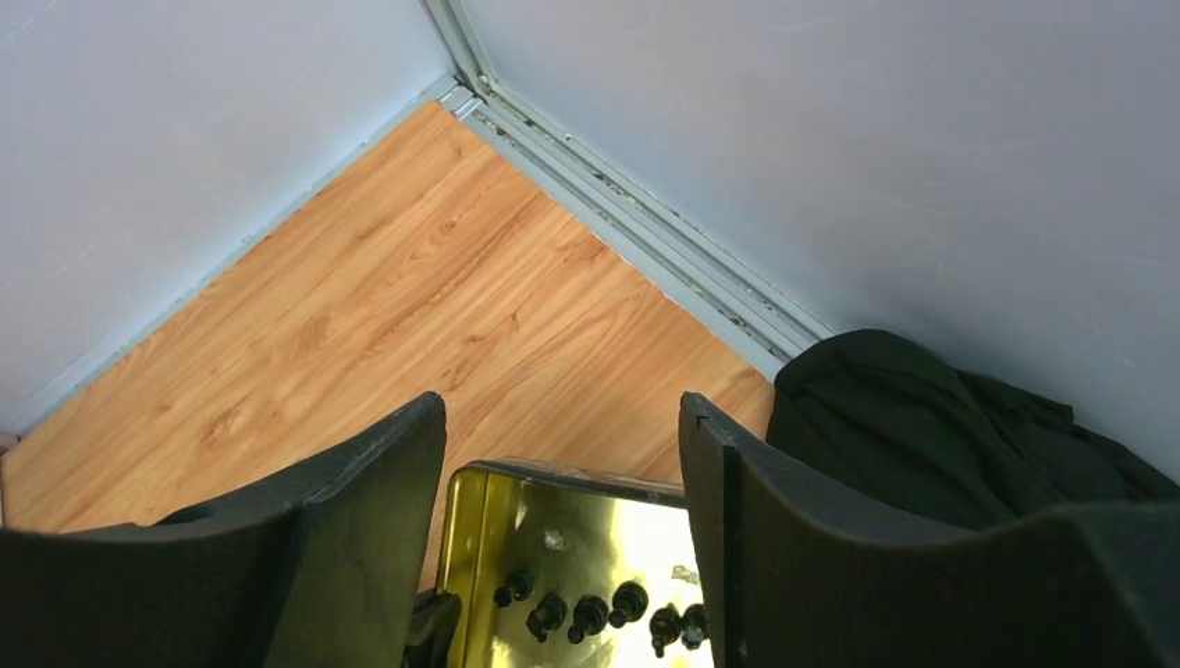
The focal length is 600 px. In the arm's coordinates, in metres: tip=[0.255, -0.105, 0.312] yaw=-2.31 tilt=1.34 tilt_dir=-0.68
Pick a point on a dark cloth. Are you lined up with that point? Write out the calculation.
Dark cloth: pixel (960, 448)
Where the gripper would land if lowered straight down: (661, 527)
Error right in the picture ≈ 0.159 m
Error up in the picture ≈ 0.035 m
Picture right, in the arm's axes = (cos(yaw), sin(yaw)) = (cos(-2.31), sin(-2.31)) = (-0.674, -0.739)
Picture up, in the arm's axes = (-sin(yaw), cos(yaw)) = (0.739, -0.674)
Move = error right × picture right + error up × picture up = 0.159 × (-0.674, -0.739) + 0.035 × (0.739, -0.674) = (-0.081, -0.141) m
Target = tip + move = (0.255, -0.105) + (-0.081, -0.141) = (0.174, -0.246) m
Distance to move = √((-0.081)² + (-0.141)²) = 0.163 m
Lined up (within 0.02 m)? 0.163 ≥ 0.02, so no
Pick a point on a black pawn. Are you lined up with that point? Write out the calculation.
Black pawn: pixel (628, 611)
Where the gripper would land if lowered straight down: (661, 527)
Error right in the picture ≈ -0.022 m
Error up in the picture ≈ -0.041 m
Picture right, in the arm's axes = (cos(yaw), sin(yaw)) = (cos(-2.31), sin(-2.31)) = (-0.674, -0.739)
Picture up, in the arm's axes = (-sin(yaw), cos(yaw)) = (0.739, -0.674)
Move = error right × picture right + error up × picture up = -0.022 × (-0.674, -0.739) + (-0.041) × (0.739, -0.674) = (-0.015, 0.044) m
Target = tip + move = (0.255, -0.105) + (-0.015, 0.044) = (0.240, -0.061) m
Distance to move = √((-0.015)² + 0.044²) = 0.046 m
Lined up (within 0.02 m)? 0.046 ≥ 0.02, so no
